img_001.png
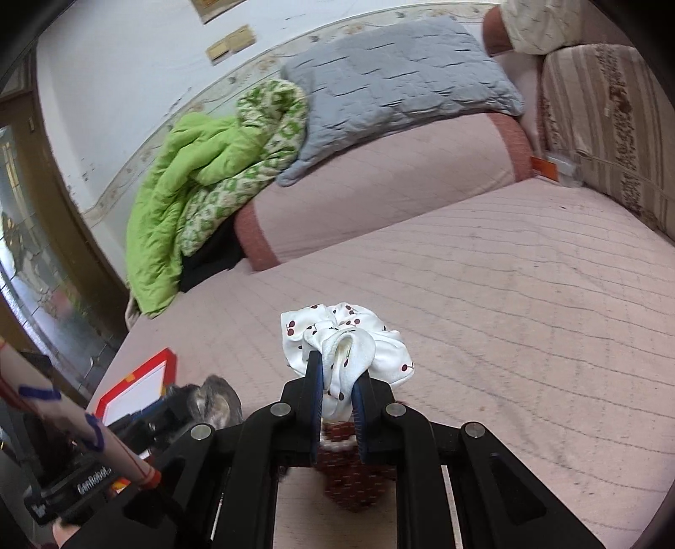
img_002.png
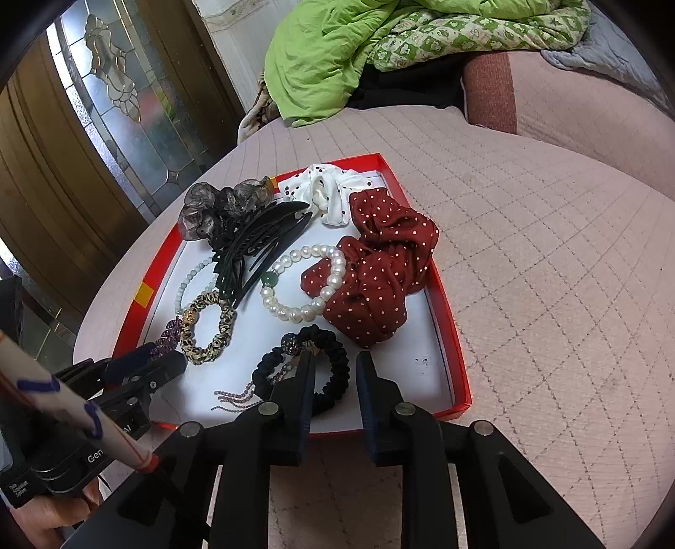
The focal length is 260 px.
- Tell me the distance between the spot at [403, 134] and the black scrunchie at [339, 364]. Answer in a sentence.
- The estimated distance from the black scrunchie at [339, 364] to the spot at [403, 134] is 0.369 m.
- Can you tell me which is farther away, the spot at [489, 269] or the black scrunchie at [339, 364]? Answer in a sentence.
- Between the black scrunchie at [339, 364] and the spot at [489, 269], the one that lies farther from the camera is the spot at [489, 269].
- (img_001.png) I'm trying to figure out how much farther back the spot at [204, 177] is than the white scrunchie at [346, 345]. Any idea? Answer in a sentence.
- With the white scrunchie at [346, 345] set to zero depth, the spot at [204, 177] sits at 0.481 m.
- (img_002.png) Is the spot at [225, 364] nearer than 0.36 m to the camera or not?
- Yes
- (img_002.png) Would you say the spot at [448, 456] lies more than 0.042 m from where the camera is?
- Yes
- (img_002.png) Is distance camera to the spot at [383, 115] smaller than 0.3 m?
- No
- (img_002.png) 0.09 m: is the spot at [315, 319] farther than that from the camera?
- Yes
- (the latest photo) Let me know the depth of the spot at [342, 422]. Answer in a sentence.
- From the look of it, the spot at [342, 422] is 0.126 m from the camera.
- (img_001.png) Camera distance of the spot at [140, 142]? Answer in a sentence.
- The spot at [140, 142] has a depth from the camera of 0.695 m.
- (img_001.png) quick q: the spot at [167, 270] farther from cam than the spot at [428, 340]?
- Yes
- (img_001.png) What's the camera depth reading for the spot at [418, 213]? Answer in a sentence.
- From the look of it, the spot at [418, 213] is 0.537 m from the camera.
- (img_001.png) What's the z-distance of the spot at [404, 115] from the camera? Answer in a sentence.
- From the look of it, the spot at [404, 115] is 0.466 m from the camera.
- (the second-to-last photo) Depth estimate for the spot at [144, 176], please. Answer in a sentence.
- The distance from the camera to the spot at [144, 176] is 0.784 m.
